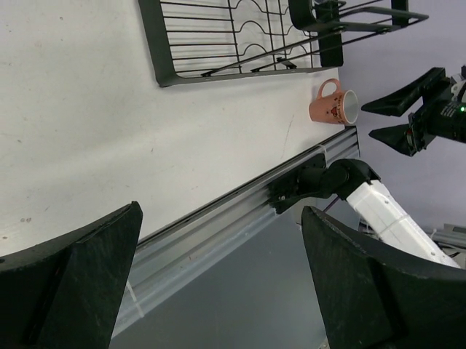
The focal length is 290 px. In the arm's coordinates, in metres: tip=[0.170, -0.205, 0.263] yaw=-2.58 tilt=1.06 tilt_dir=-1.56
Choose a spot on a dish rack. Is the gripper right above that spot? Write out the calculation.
Dish rack: pixel (201, 40)
Where the gripper would land: (80, 182)
Error right in the image ≈ 0.161 m
Error up in the image ≈ 0.208 m
Image right, in the arm's axes = (cos(yaw), sin(yaw)) = (cos(-2.58), sin(-2.58)) = (-0.846, -0.533)
Image up, in the arm's axes = (-sin(yaw), cos(yaw)) = (0.533, -0.846)
Move = error right × image right + error up × image up = 0.161 × (-0.846, -0.533) + 0.208 × (0.533, -0.846) = (-0.025, -0.262) m
New position = tip + move = (0.170, -0.205) + (-0.025, -0.262) = (0.145, -0.467) m
Distance to move = √((-0.025)² + (-0.262)²) = 0.263 m
Lined up (within 0.02 m)? 0.263 ≥ 0.02, so no
